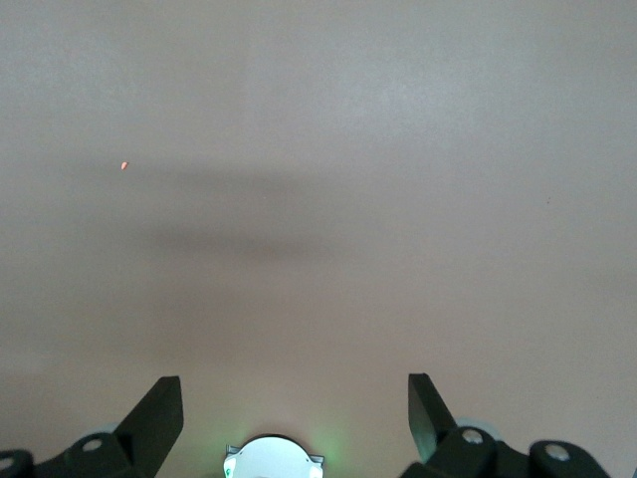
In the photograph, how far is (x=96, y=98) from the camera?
0.572m

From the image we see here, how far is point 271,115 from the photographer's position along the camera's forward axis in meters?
0.570

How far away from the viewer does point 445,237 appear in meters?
0.614

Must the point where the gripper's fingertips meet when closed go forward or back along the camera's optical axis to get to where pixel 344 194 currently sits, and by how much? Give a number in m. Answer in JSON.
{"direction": "forward", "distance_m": 0.436}

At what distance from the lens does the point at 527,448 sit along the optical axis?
2.370 feet

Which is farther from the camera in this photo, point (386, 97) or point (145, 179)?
point (145, 179)

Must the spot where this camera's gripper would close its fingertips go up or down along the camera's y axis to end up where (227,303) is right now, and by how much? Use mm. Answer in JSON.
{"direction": "down", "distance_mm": 48}

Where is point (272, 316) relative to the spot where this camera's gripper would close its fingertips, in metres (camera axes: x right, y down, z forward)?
(-0.073, 0.070, 0.500)

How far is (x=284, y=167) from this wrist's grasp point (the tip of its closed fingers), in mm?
463

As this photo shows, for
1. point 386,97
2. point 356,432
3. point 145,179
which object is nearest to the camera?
point 386,97

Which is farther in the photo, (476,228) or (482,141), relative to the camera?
(476,228)

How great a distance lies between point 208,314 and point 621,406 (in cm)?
75.7

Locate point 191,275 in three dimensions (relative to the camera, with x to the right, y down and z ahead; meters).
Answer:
(-0.218, 0.059, 0.648)

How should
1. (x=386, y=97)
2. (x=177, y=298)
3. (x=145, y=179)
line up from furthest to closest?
1. (x=177, y=298)
2. (x=145, y=179)
3. (x=386, y=97)

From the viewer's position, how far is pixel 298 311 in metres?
0.659

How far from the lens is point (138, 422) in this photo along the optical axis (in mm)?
116

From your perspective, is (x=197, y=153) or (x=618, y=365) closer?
(x=197, y=153)

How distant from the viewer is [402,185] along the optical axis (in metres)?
0.593

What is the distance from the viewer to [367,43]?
538mm

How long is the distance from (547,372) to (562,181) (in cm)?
33.9

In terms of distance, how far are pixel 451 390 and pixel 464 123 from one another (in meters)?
0.462

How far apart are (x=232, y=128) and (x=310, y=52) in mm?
158

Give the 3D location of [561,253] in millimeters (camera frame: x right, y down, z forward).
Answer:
(387, 21, 614)

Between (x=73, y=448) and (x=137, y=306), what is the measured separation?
62.1 cm

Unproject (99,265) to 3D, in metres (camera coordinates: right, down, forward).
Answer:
(-0.376, 0.042, 0.649)

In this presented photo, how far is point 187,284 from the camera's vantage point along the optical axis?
0.652 m

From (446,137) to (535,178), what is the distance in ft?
0.503
